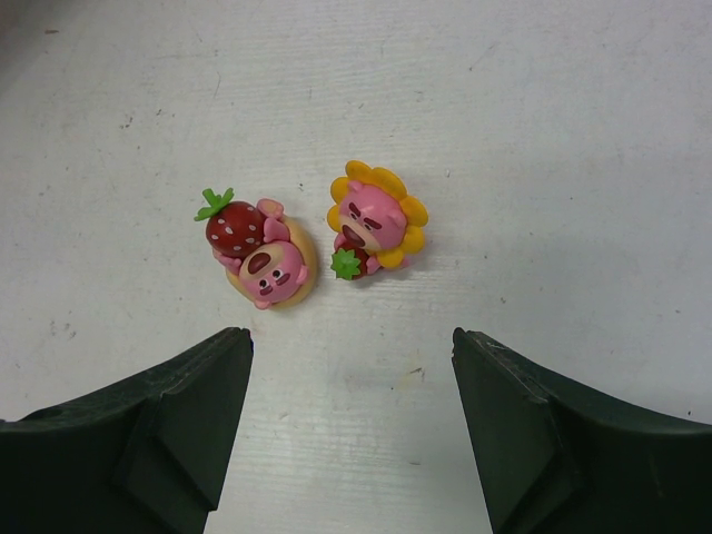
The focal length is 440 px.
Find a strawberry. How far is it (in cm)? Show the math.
Location: (236, 225)
Edges: (208, 206), (257, 247)
Size in pixels = sqrt((257 - 208)**2 + (247 - 206)**2) = 64 px
Real size ~ 3.3 cm
Distance from the camera = focal length * real size / size in pixels = 440 * 3.3 / 64 = 22.7 cm
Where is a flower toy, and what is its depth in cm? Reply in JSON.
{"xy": [376, 219], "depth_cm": 20.8}
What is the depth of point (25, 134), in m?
0.327
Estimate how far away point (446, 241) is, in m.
0.252
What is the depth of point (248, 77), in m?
0.296
